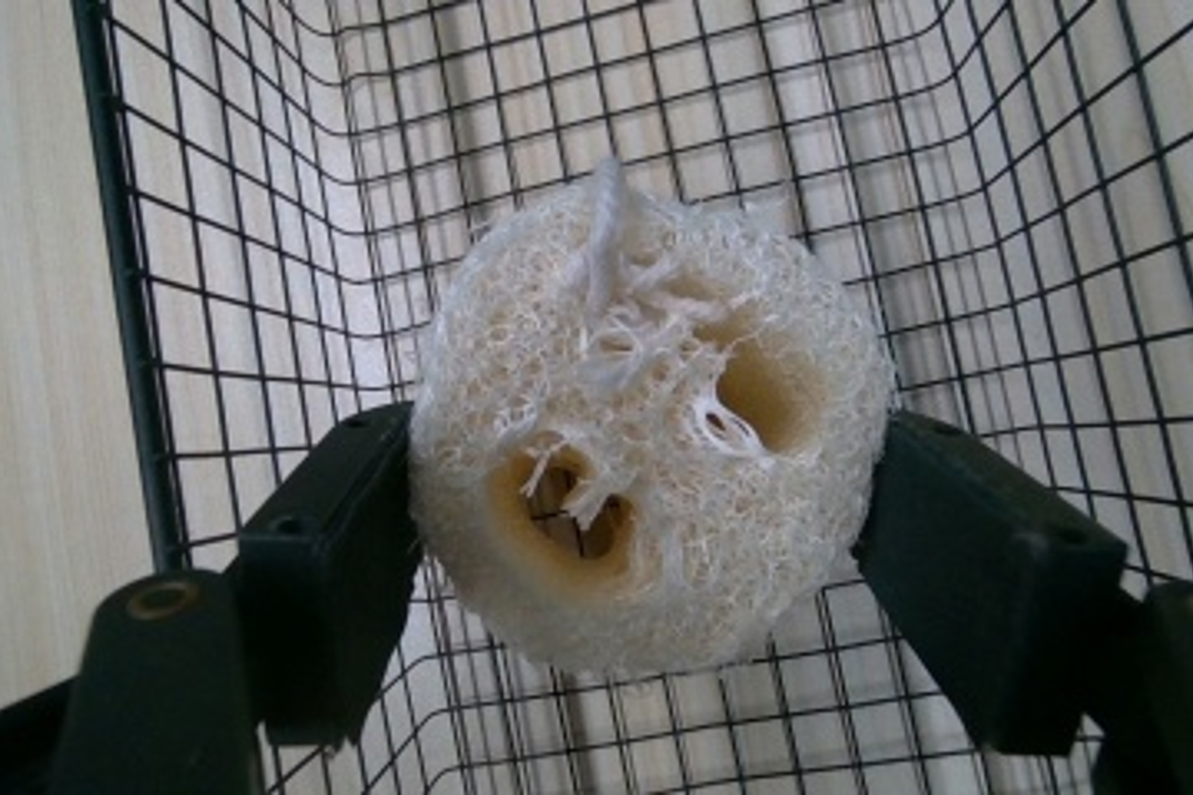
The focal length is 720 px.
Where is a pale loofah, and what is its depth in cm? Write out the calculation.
Position in the image: (654, 389)
Edges: (551, 659), (734, 212)
Apparent span = √((734 − 551)² + (659 − 212)²) = 483 px
True span ≈ 5.8 cm
Distance from the camera = focal length × true span / apparent span = 720 × 5.8 / 483 = 8.6 cm
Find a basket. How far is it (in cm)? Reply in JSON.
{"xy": [293, 114], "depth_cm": 18.7}
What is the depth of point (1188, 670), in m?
0.055
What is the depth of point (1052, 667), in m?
0.067
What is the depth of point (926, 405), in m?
0.161
